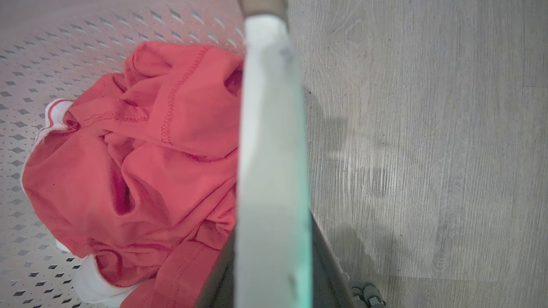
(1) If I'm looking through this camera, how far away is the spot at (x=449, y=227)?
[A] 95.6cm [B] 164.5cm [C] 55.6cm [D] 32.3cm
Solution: D
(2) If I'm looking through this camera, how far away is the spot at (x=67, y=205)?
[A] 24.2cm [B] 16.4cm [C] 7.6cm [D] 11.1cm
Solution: B
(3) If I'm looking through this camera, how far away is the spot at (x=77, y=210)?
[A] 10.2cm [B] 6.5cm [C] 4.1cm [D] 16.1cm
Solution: D
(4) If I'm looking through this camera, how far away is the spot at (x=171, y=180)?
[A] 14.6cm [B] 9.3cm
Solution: A
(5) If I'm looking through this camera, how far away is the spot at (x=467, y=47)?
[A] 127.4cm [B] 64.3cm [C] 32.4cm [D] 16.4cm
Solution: C
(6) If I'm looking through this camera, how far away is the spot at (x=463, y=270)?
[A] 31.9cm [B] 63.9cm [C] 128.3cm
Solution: A
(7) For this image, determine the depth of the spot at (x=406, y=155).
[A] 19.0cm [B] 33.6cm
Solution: B
